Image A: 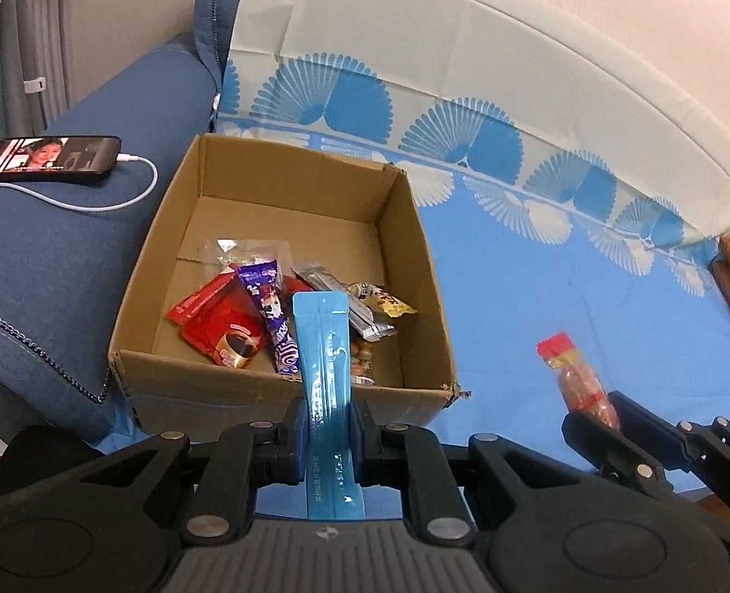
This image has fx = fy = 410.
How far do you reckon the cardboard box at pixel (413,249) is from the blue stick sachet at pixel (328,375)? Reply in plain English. About 32.9 cm.
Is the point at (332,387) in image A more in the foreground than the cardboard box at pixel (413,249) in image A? Yes.
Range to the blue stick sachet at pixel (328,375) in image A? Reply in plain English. Somewhere near 15.3 cm.
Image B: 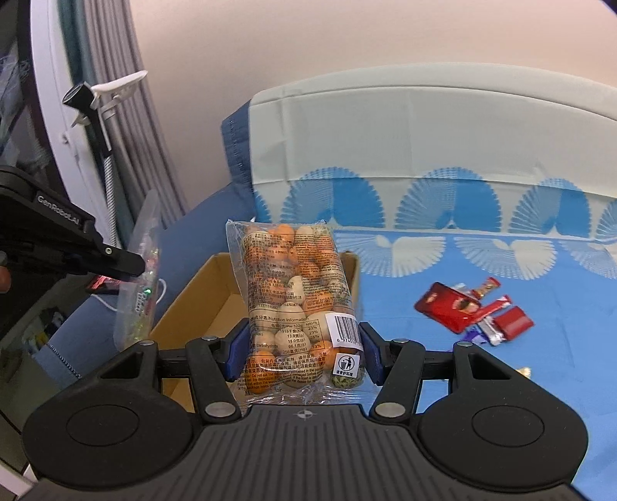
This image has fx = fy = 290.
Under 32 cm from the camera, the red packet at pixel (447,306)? No.
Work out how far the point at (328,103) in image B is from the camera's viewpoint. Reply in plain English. About 61.1 cm from the camera.
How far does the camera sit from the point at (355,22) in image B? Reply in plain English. Somewhere near 57.9 cm.
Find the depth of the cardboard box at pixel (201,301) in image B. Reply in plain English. Somewhere near 49.5 cm.
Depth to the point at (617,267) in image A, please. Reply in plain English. Its depth is about 78.3 cm.
